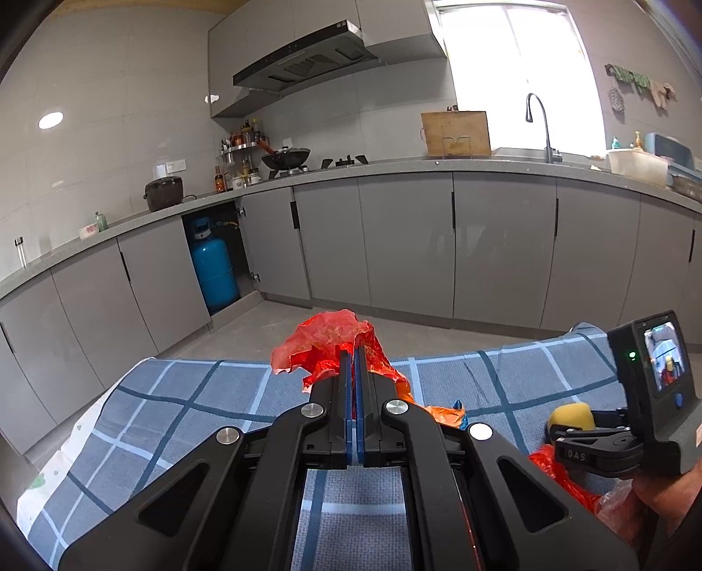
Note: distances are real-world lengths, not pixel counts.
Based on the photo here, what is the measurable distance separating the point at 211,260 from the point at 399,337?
3.961 feet

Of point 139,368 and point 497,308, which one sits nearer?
point 139,368

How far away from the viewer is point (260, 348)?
1.34 metres

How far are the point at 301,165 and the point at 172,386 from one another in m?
1.61

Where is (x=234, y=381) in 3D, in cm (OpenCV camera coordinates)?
(-17.2, 14.1, 36.9)

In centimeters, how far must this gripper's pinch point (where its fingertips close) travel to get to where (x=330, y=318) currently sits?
2.3

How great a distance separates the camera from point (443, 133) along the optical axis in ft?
3.92

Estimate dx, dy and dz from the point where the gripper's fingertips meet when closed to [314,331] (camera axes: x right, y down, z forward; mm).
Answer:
(-16, -13, 2)

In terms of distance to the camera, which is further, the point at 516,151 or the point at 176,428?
the point at 516,151

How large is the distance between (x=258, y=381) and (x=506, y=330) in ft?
3.70

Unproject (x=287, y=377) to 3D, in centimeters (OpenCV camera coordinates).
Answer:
(-8.7, 12.9, 37.0)

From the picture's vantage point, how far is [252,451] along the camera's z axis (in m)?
0.07

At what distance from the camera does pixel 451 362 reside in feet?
1.14

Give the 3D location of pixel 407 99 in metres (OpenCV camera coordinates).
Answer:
(0.363, -1.142, 1.335)

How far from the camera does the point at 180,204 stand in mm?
1198

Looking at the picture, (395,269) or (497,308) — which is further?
(395,269)

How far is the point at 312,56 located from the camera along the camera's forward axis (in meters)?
1.17

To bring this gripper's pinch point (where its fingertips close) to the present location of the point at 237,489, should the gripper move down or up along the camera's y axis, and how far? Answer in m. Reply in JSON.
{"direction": "down", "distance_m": 0.020}

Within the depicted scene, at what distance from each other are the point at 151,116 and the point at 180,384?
2.01 metres

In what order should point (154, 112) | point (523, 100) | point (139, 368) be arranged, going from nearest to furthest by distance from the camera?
point (139, 368)
point (523, 100)
point (154, 112)

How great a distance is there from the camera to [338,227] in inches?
51.47

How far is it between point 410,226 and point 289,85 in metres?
1.48

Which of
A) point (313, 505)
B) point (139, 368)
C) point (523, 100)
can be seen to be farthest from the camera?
point (523, 100)

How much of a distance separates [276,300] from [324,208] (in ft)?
2.57

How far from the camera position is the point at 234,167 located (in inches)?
76.10

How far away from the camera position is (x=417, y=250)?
115.2cm

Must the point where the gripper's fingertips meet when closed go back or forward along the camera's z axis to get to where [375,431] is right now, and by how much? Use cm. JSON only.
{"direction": "back", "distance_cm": 5.7}
